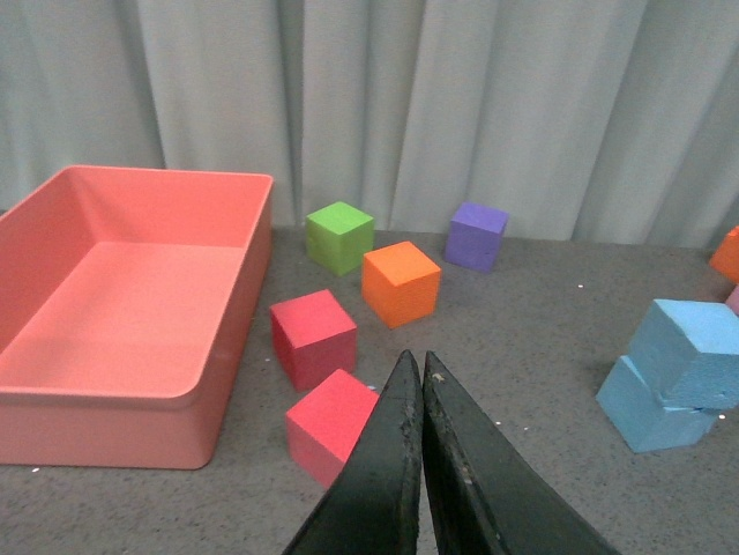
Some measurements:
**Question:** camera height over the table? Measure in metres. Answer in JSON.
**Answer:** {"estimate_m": 0.332}

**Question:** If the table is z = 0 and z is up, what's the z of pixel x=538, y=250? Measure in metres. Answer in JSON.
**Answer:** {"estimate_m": 0.000}

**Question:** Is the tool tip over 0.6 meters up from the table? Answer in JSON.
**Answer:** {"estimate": false}

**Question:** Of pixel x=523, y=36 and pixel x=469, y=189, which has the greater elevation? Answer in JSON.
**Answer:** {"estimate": "pixel x=523, y=36"}

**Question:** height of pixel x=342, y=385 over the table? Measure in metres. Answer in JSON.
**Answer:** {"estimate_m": 0.060}

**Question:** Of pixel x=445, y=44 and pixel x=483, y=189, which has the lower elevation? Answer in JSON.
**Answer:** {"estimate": "pixel x=483, y=189"}

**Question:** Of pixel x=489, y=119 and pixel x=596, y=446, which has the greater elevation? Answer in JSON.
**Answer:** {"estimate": "pixel x=489, y=119"}

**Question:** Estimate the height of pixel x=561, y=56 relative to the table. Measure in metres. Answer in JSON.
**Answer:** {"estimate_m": 0.246}

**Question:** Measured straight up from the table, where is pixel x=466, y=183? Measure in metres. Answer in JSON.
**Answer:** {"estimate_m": 0.077}

